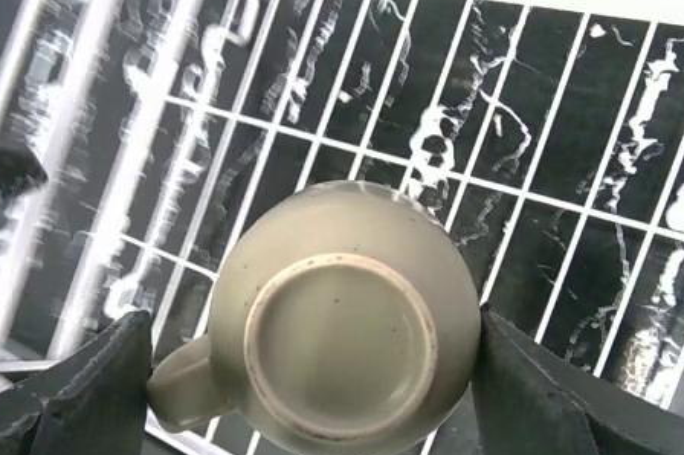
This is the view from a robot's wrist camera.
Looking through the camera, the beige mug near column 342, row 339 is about 0.119 m away.
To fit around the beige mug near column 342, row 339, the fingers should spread 0.058 m.
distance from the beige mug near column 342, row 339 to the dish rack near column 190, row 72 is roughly 0.323 m
